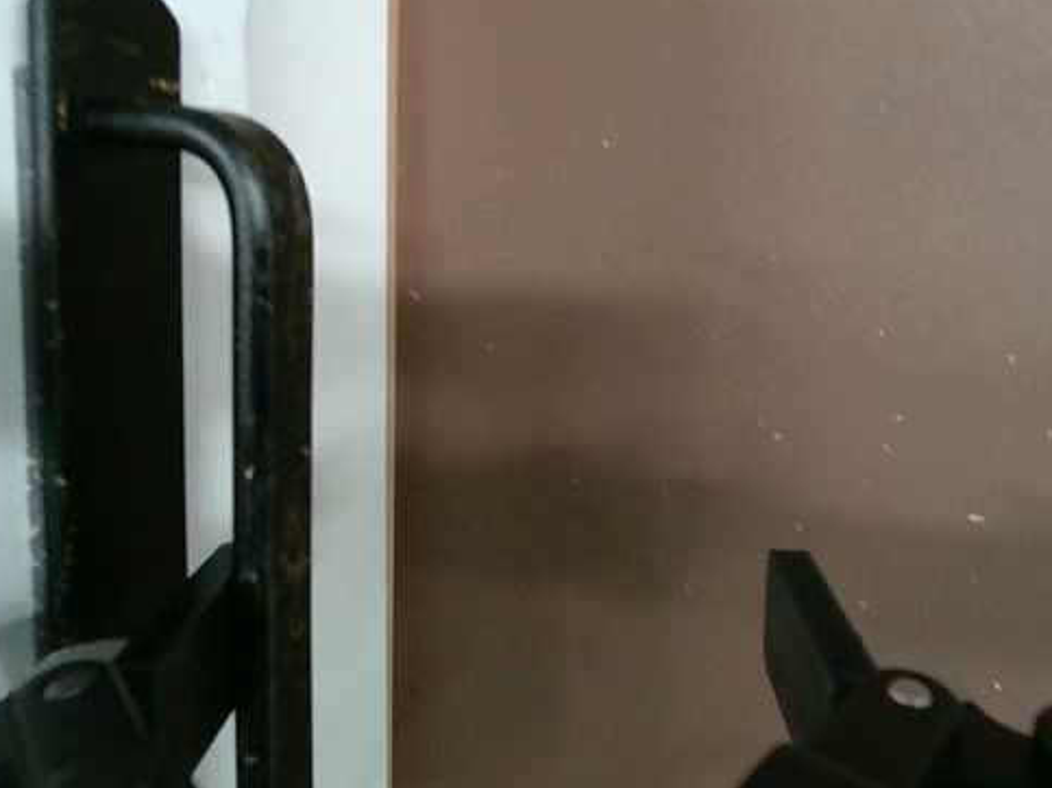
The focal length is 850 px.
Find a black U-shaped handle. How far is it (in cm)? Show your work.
Location: (109, 129)
Edges: (29, 378), (308, 378)
Size in pixels = 308 - 29 = 279 px
True size ≈ 4.4 cm
Depth = focal length * true size / size in pixels = 850 * 4.4 / 279 = 13.4 cm
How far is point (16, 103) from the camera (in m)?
0.126
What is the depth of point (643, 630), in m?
0.278
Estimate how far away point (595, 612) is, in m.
0.281
